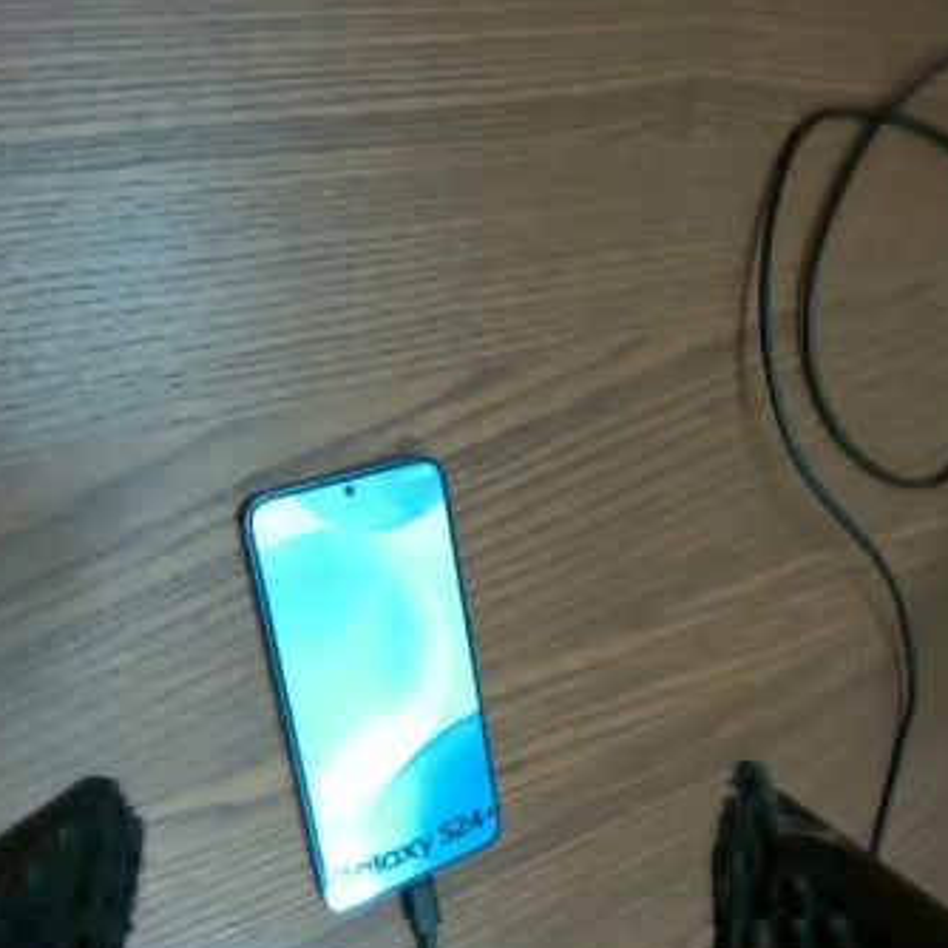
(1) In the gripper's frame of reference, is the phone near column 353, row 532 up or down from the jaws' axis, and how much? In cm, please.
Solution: down by 7.8 centimeters
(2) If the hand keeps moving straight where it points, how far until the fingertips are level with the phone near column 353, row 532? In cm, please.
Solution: 21.1 centimeters
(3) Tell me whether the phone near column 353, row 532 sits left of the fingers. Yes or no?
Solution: yes
